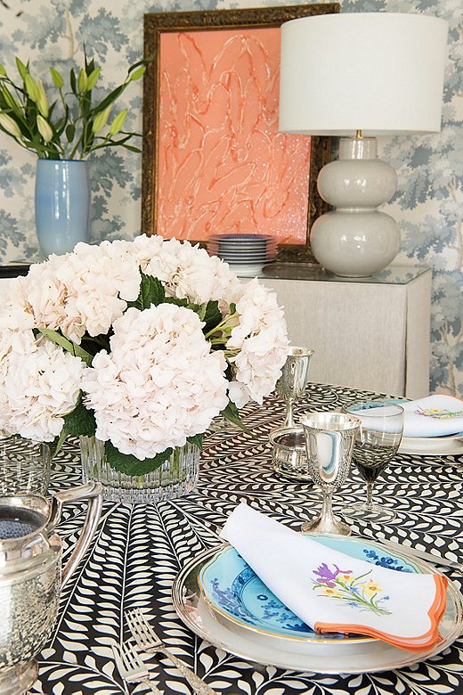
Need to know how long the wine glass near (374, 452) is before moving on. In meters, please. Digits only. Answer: 0.16
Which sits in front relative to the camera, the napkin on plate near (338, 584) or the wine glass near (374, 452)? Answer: napkin on plate
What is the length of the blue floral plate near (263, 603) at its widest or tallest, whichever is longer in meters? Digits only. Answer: 0.23
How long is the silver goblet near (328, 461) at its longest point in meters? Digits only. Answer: 0.14
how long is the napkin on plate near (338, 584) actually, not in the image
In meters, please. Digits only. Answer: 0.25
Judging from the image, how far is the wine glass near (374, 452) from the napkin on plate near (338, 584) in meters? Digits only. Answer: 0.31
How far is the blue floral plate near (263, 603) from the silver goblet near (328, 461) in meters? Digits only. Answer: 0.23
